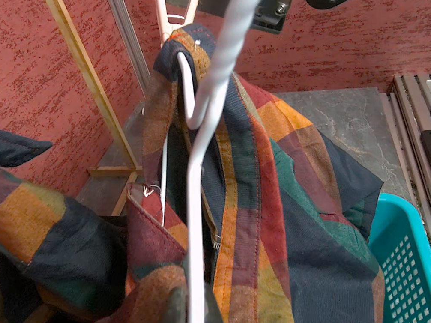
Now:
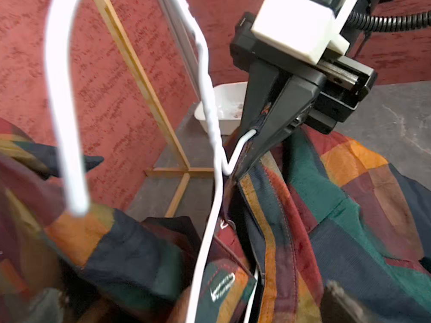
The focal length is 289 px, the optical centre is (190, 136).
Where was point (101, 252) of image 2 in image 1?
[51, 244]
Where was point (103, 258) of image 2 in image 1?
[53, 251]
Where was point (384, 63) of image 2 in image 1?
[317, 70]
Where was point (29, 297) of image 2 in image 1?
out of view
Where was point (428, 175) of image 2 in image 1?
hidden
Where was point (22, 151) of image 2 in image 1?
out of view
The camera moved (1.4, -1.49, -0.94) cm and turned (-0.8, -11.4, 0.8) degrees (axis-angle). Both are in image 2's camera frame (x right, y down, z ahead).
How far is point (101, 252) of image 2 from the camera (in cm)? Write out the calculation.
Same point in image 1: (51, 244)
Lens distortion: small, but non-square pixels can throw off triangulation
Depth by eye ≈ 20.1 cm
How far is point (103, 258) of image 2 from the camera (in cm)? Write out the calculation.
Same point in image 1: (53, 251)
Lens distortion: small, but non-square pixels can throw off triangulation
Depth by eye ≈ 20.3 cm
